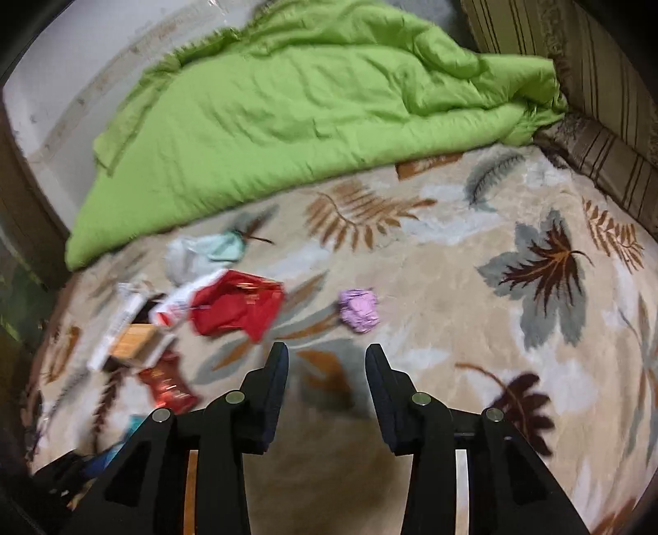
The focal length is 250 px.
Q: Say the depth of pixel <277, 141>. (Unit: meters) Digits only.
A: 0.376
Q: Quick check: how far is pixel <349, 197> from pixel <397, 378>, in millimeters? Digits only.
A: 267
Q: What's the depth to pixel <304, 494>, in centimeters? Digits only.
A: 11.5
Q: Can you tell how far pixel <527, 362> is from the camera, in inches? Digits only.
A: 5.0
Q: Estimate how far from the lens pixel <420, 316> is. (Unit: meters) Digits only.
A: 0.180
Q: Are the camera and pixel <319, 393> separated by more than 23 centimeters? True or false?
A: false
